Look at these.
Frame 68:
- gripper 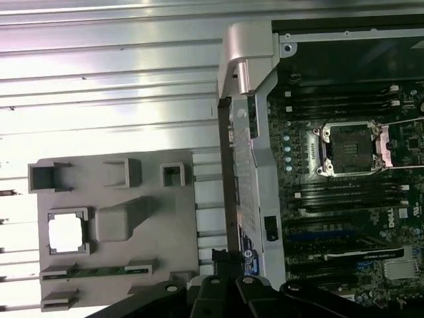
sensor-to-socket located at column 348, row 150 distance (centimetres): 36.2
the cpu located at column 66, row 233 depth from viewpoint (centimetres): 34.6
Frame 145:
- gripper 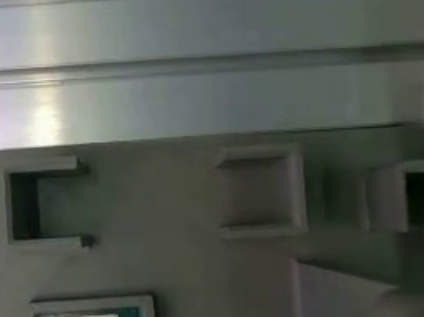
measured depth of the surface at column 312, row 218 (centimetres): 30.5
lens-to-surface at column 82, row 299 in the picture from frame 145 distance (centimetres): 27.8
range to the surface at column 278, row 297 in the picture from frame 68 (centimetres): 10.1
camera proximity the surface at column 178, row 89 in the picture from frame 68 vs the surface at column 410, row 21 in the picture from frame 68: surface at column 410, row 21 in the picture from frame 68
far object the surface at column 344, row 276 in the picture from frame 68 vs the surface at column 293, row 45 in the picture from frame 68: surface at column 344, row 276 in the picture from frame 68
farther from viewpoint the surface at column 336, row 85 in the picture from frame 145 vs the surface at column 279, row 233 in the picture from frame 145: surface at column 336, row 85 in the picture from frame 145
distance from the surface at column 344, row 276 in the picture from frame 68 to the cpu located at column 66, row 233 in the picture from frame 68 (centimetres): 37.9
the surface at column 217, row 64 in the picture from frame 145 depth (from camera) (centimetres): 31.3
